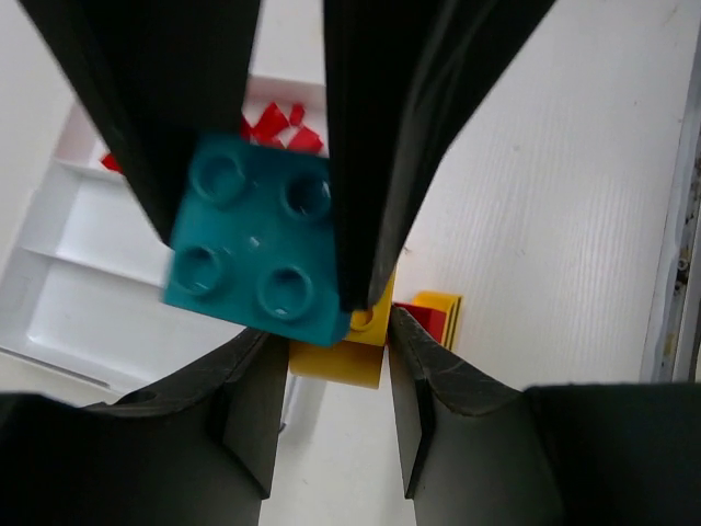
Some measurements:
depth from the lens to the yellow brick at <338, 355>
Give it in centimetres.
13.6 cm
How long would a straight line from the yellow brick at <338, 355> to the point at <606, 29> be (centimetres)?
37.1 cm
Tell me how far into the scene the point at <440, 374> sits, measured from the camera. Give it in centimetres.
8.6 cm
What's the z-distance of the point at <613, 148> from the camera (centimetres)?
32.8 cm
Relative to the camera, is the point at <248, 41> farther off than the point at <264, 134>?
No
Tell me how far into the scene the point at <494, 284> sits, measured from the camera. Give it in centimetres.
32.6 cm
